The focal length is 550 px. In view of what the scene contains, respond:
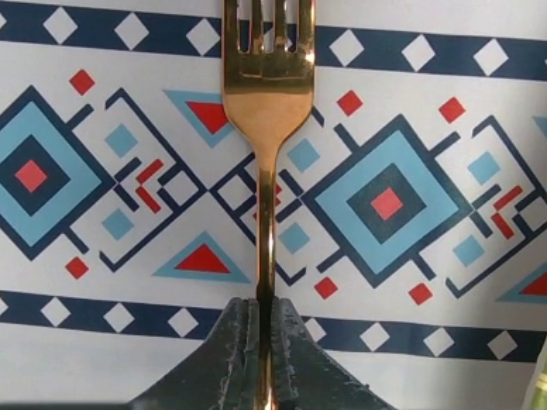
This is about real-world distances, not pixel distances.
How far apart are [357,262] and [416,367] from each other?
0.119 feet

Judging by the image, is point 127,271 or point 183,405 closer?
point 183,405

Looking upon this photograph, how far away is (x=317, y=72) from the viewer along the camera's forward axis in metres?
0.146

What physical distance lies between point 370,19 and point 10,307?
0.416 feet

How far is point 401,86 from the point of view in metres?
0.146

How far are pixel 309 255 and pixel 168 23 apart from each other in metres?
0.071

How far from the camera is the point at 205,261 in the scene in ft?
0.505

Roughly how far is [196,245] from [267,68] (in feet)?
0.167

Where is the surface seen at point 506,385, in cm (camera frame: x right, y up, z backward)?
(6.8, -5.3, -15.9)

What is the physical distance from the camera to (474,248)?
15.2 cm

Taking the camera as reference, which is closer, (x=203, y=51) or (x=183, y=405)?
(x=183, y=405)

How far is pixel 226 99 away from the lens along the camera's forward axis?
0.141 m

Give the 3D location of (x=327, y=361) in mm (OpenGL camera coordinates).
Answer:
(10, -28, -96)

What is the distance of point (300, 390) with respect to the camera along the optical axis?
0.281ft

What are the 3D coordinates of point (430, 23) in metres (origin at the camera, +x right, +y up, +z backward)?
(0.040, 0.046, -0.144)

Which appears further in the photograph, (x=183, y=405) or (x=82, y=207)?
(x=82, y=207)

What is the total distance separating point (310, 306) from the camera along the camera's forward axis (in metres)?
0.155

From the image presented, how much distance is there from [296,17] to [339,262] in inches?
2.57

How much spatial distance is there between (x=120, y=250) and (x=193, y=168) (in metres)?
0.031

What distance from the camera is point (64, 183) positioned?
0.151 metres

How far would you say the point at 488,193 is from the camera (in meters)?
0.150
